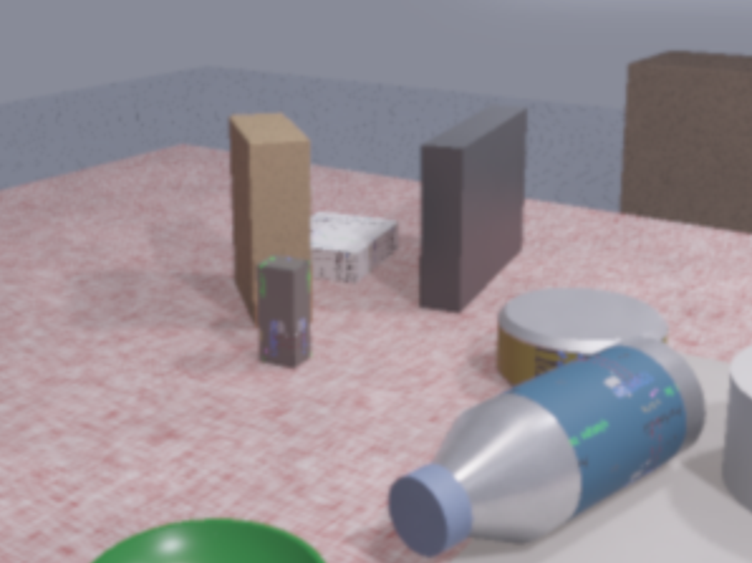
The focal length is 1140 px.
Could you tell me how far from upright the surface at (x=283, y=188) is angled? about 0 deg
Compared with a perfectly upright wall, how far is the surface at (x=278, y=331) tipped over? about 0 deg
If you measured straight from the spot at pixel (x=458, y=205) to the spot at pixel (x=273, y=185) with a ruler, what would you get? about 4.3 in
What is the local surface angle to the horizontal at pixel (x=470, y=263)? about 90 deg
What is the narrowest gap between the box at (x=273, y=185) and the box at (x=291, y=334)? about 1.4 in
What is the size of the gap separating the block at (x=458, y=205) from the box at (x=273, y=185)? about 2.7 in
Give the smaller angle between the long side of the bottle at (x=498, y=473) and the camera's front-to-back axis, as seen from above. about 46 deg
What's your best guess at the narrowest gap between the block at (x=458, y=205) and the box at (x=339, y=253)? about 2.1 in
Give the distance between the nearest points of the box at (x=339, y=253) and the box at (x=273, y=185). about 0.3 in
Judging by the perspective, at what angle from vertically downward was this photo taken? about 71 deg
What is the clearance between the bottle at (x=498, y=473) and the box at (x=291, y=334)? about 5.9 in
